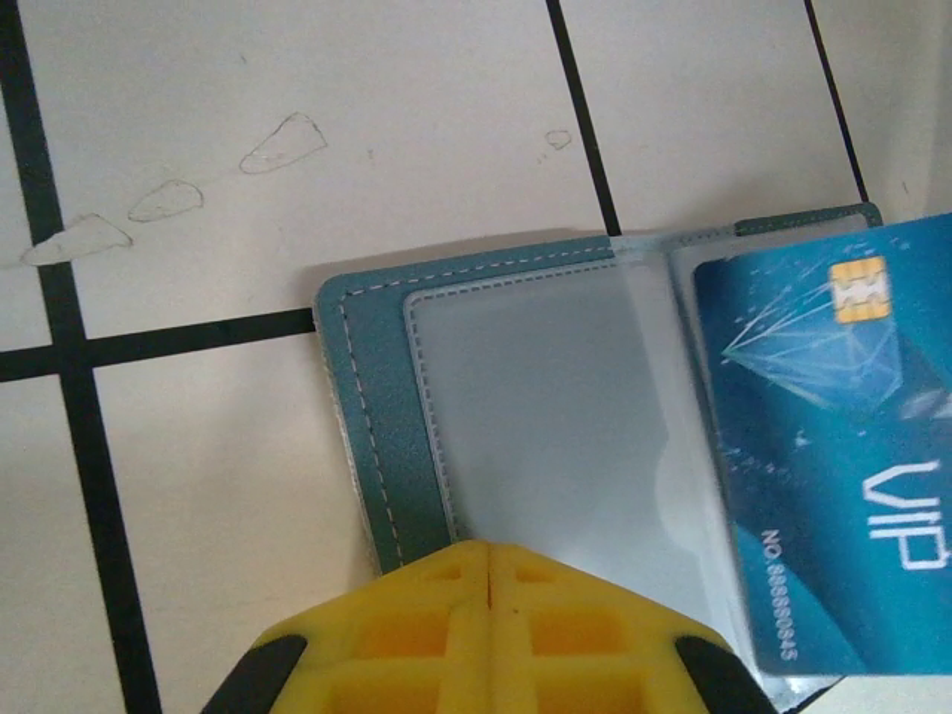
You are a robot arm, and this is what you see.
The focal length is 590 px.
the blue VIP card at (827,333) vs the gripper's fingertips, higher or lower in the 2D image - Higher.
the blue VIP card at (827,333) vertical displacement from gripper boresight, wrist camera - Up 3 centimetres.
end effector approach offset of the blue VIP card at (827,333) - 3 centimetres.
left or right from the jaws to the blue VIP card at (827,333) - Right.
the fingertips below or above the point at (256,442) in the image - Below.
